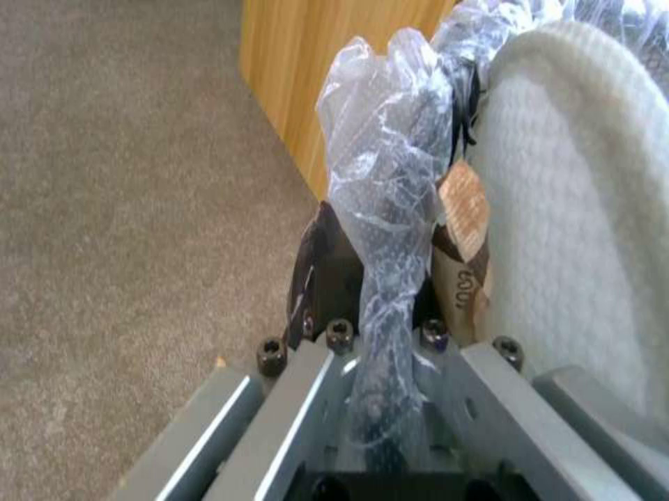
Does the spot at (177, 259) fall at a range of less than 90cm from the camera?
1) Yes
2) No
1)
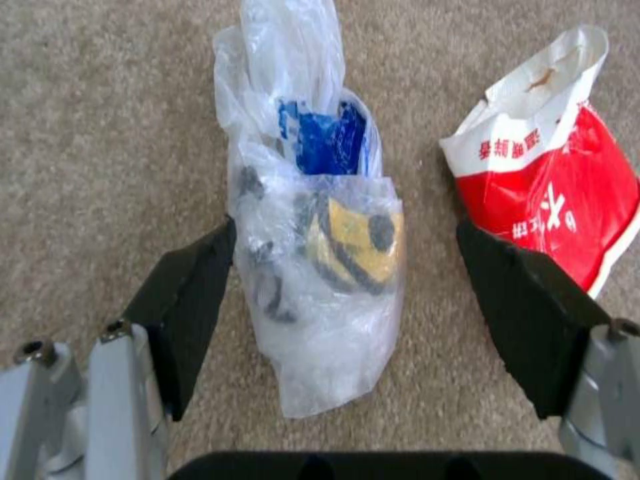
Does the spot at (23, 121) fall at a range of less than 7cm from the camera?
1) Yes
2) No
2)
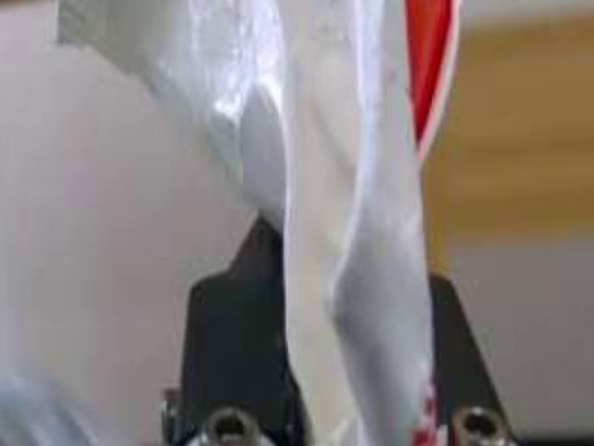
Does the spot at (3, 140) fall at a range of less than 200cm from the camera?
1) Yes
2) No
1)
